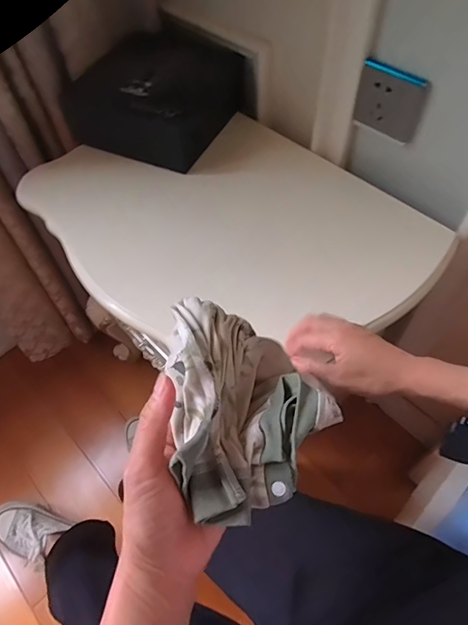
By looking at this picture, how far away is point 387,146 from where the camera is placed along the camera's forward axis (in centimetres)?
59.6

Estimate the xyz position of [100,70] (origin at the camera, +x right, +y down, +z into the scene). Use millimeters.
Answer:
(-208, -378, 655)

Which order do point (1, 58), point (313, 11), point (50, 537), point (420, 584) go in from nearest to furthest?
point (420, 584), point (313, 11), point (1, 58), point (50, 537)

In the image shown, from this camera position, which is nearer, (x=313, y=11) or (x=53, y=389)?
(x=313, y=11)

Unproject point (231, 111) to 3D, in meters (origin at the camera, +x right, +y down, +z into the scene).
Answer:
(-0.005, -0.353, 0.739)

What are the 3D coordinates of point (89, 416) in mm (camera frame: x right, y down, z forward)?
(-376, 270, 1091)

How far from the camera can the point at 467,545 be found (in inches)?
18.79

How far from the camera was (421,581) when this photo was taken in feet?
1.11

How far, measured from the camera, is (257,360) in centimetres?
30.5

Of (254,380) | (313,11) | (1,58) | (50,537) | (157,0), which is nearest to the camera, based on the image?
(254,380)

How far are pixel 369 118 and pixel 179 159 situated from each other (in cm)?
27.7

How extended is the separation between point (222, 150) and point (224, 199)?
121mm

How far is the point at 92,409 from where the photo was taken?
3.599 feet

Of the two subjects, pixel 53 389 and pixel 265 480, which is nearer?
pixel 265 480

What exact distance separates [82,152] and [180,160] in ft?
0.60

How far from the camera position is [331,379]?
395mm

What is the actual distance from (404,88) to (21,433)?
3.573 ft

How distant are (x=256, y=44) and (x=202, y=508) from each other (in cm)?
67.4

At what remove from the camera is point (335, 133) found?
2.093 ft

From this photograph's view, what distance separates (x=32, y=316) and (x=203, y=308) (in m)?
0.85

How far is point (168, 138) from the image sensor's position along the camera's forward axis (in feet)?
2.01

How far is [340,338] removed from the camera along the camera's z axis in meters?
0.40

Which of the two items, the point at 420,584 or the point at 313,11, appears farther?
the point at 313,11
